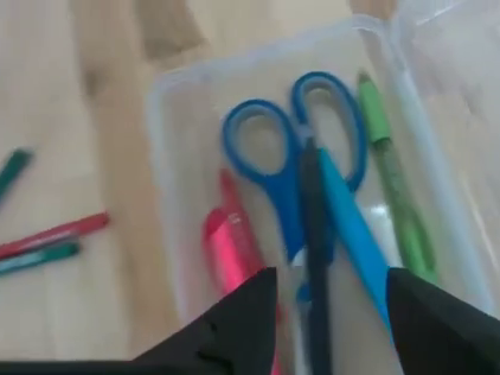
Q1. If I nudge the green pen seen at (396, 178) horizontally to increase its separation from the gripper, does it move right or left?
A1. right

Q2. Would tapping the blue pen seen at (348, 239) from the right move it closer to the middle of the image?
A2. yes

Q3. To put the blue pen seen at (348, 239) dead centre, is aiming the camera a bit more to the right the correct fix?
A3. yes

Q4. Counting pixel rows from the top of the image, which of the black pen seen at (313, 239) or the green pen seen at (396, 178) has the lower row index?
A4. the green pen

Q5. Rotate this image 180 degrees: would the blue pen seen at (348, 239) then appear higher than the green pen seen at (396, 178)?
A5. yes

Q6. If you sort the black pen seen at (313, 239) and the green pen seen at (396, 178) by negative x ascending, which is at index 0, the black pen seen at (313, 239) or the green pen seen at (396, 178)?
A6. the green pen

